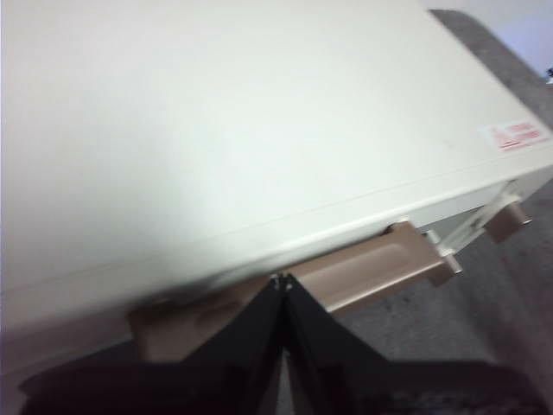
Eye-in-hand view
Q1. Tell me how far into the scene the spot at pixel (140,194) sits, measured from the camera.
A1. About 14.5 centimetres

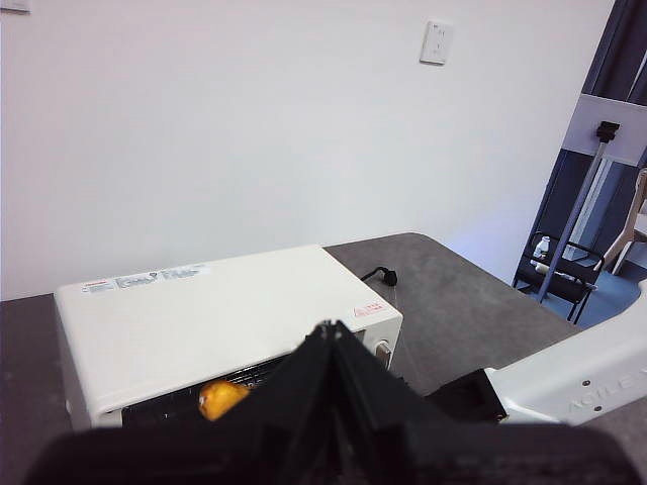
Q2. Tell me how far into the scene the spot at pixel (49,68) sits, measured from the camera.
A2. About 67.4 centimetres

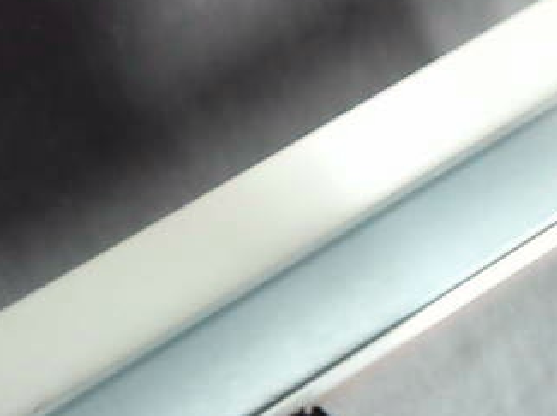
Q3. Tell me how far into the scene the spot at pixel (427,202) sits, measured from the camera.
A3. About 22.6 centimetres

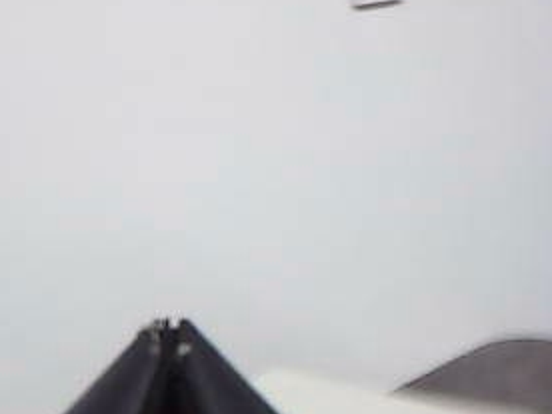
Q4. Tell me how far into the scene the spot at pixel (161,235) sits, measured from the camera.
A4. About 92.6 centimetres

